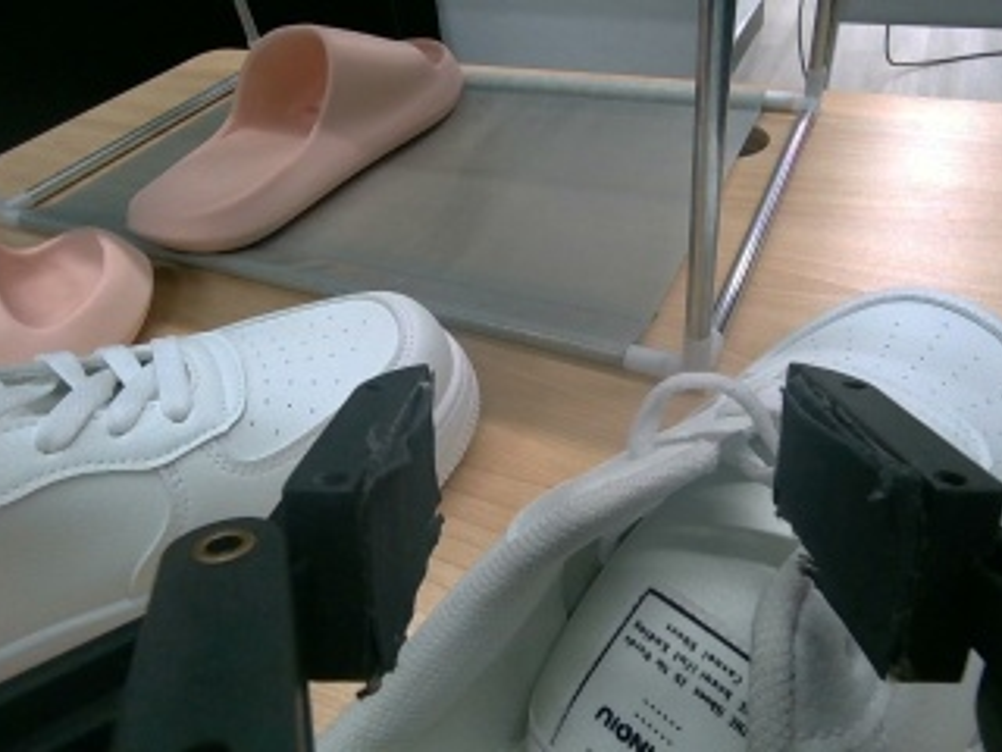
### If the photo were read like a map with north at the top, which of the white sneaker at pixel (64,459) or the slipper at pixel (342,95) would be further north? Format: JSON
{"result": "the slipper"}

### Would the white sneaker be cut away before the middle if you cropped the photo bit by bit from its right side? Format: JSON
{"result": "no"}

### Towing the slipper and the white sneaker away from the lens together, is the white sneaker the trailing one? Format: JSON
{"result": "yes"}

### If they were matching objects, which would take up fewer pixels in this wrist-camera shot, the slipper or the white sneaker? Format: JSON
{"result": "the slipper"}

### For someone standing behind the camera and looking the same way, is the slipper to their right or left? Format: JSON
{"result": "left"}

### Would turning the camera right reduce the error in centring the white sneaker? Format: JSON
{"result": "no"}

